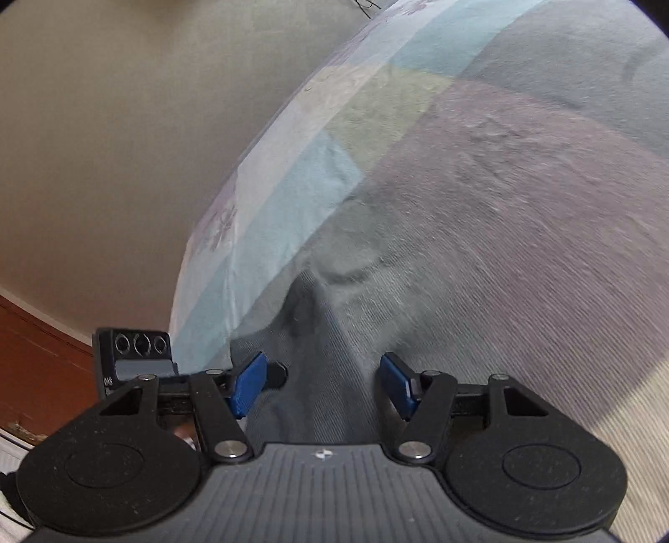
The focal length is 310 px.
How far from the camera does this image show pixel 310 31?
1.035 meters

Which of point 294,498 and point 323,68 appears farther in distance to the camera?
point 323,68

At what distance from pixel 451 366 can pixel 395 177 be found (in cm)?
14.4

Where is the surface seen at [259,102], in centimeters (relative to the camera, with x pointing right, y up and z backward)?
(-30.2, 82.4, -119.9)

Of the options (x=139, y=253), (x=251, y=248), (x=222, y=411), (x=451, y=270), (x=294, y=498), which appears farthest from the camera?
(x=139, y=253)

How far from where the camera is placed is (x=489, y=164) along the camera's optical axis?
5.89 inches

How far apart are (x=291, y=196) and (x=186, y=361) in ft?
0.901

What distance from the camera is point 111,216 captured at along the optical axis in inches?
51.60

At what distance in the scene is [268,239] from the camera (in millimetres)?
347

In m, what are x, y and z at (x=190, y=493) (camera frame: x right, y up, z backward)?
(-0.022, -0.034, -0.039)

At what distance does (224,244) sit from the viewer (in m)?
0.489

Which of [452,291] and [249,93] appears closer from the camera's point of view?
[452,291]

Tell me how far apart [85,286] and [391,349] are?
6.602 ft

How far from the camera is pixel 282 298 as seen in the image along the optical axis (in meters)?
0.265

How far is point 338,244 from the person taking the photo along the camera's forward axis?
0.232 metres

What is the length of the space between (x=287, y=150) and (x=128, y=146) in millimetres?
1188

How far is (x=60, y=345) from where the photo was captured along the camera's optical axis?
159.3 cm

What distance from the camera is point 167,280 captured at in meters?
1.631

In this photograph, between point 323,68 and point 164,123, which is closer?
point 323,68

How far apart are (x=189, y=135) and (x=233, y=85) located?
1.000 ft

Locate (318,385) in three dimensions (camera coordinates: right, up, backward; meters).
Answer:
(-0.005, -0.058, -0.178)

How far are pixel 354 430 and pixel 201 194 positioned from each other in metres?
1.491

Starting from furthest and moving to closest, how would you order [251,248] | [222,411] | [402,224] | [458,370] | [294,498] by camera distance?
[251,248]
[402,224]
[458,370]
[222,411]
[294,498]
